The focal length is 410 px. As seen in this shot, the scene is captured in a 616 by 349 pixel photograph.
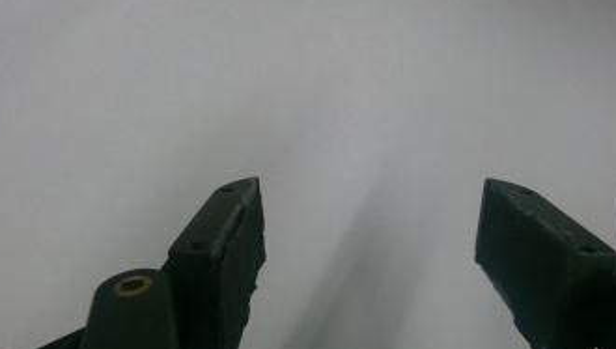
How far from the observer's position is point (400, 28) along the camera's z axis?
0.225 metres

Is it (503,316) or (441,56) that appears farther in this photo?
(441,56)

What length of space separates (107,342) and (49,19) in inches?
8.85

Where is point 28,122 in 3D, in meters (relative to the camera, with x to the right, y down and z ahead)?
(-0.128, -0.024, 0.196)

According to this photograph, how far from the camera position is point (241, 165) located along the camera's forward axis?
187 mm

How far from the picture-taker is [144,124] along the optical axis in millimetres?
196

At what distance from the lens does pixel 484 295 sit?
16.2 cm

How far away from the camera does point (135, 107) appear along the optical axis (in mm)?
200

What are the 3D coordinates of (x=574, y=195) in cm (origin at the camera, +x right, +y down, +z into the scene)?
(12.6, 1.0, 18.2)

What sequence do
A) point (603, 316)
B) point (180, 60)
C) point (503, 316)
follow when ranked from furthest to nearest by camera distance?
point (180, 60)
point (503, 316)
point (603, 316)

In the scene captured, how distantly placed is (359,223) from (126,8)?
173 millimetres

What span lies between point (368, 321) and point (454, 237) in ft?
0.173

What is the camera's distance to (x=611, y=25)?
0.760 feet

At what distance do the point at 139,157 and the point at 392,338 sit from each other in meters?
0.135

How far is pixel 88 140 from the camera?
0.192 m

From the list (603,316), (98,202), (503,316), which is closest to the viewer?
(603,316)

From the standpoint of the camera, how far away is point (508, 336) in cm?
15.5

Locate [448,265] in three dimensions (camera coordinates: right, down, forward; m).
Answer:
(0.060, 0.039, 0.167)

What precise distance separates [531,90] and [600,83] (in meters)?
0.043

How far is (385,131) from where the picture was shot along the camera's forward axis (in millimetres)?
196

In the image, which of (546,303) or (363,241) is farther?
(363,241)

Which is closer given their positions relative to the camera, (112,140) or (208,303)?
(208,303)

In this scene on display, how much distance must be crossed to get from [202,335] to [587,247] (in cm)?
7.0
